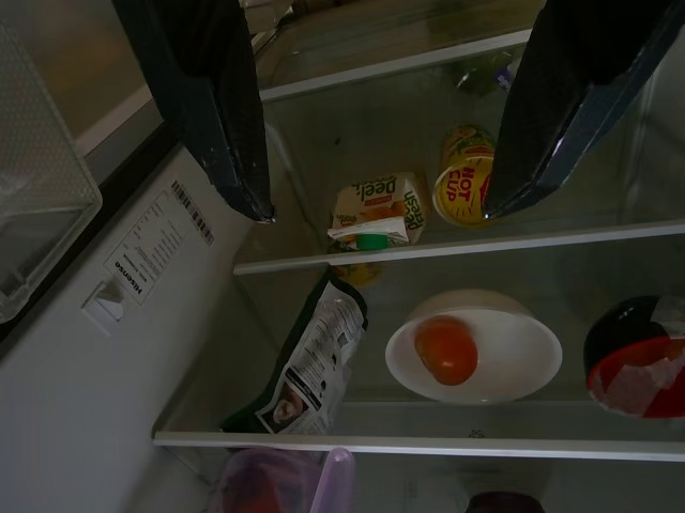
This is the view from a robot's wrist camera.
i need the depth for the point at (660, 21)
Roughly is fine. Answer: It's roughly 6 centimeters from the lens.
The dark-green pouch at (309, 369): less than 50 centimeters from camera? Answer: Yes.
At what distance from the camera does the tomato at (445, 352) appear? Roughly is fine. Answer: Roughly 42 centimeters.
